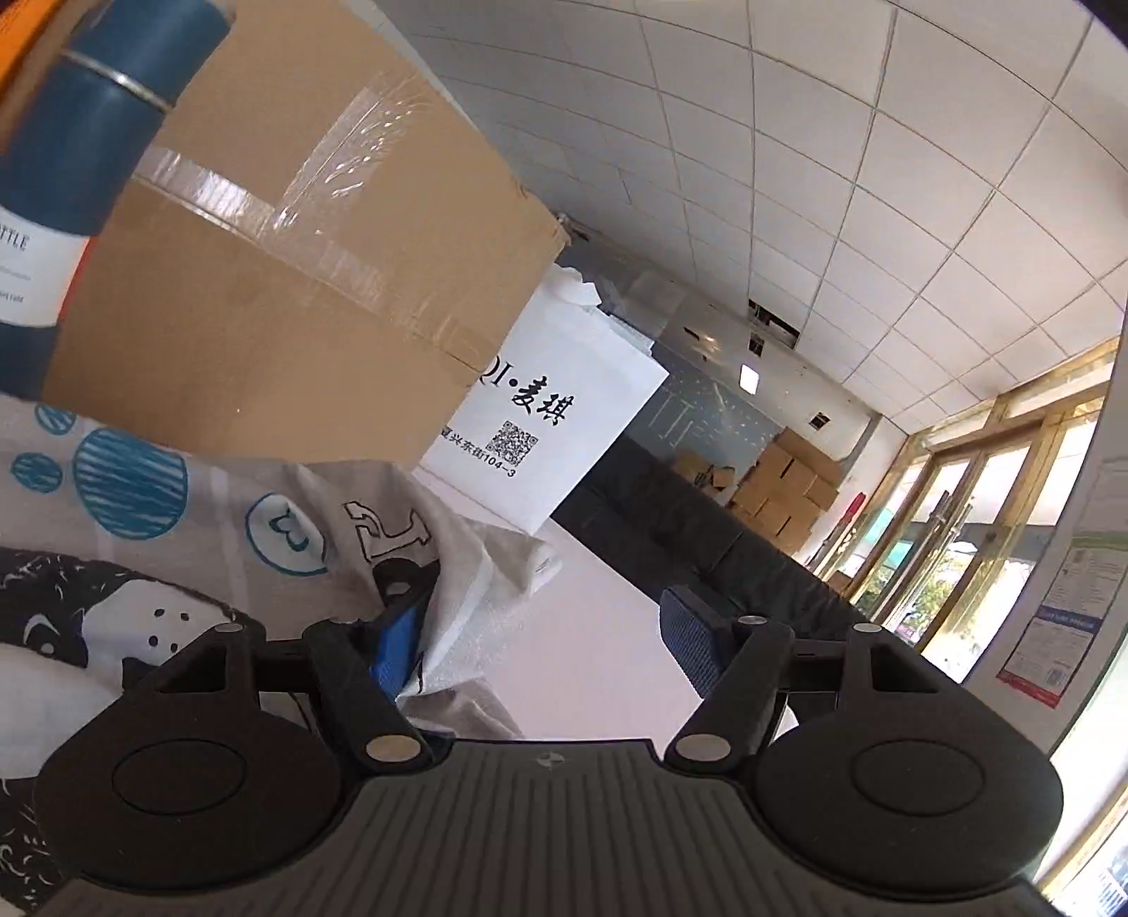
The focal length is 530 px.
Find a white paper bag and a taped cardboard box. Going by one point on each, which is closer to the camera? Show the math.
White paper bag: at (543, 424), depth ≈ 57.4 cm
Taped cardboard box: at (297, 283), depth ≈ 27.9 cm
Depths: 27.9 < 57.4
Answer: taped cardboard box
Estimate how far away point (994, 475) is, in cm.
245.0
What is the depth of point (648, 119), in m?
2.679
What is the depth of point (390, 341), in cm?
35.5
